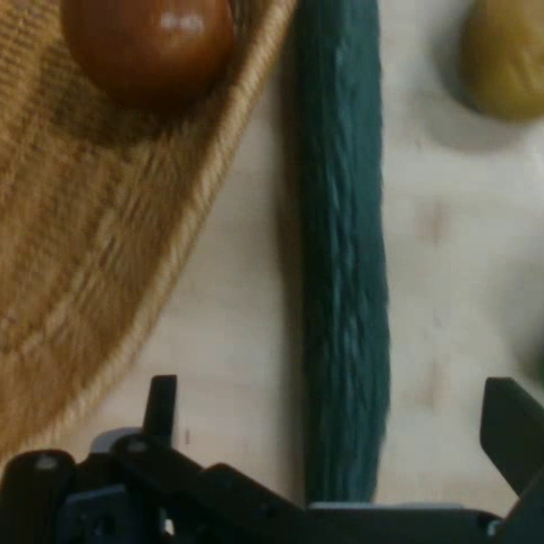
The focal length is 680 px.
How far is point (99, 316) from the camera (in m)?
0.293
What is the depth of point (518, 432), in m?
0.153
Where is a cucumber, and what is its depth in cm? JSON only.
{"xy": [340, 283], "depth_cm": 27.4}
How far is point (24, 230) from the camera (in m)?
0.308
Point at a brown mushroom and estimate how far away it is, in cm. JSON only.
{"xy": [150, 42], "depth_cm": 26.3}
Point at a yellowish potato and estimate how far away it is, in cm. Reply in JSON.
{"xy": [518, 57], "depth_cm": 27.7}
